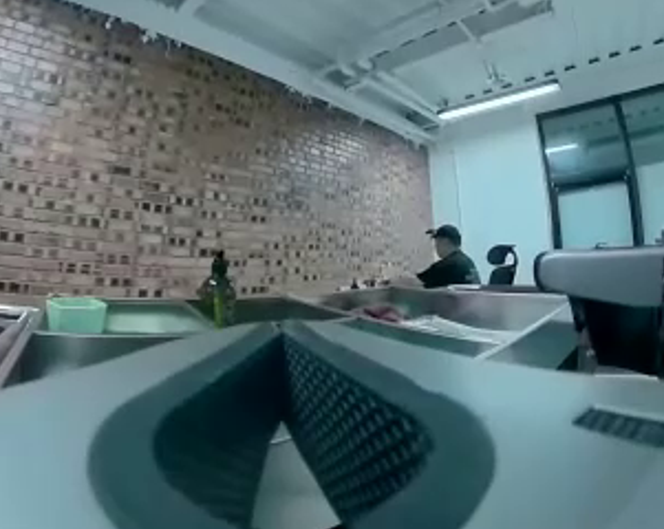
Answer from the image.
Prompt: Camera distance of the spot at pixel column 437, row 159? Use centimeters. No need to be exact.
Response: The distance between the lens and the spot at pixel column 437, row 159 is 673cm.

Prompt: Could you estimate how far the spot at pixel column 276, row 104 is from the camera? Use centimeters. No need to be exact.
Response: From the lens, the spot at pixel column 276, row 104 is about 376cm away.

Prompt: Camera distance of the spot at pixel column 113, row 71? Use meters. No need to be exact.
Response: Measured from the camera, the spot at pixel column 113, row 71 is 2.25m away.

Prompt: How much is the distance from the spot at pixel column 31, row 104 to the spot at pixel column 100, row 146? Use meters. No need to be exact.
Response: The vector from the spot at pixel column 31, row 104 to the spot at pixel column 100, row 146 has a length of 0.69m.

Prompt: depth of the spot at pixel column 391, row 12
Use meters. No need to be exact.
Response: The camera sees the spot at pixel column 391, row 12 at a depth of 3.22m.

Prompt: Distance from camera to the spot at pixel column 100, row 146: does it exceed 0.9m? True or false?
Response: True.

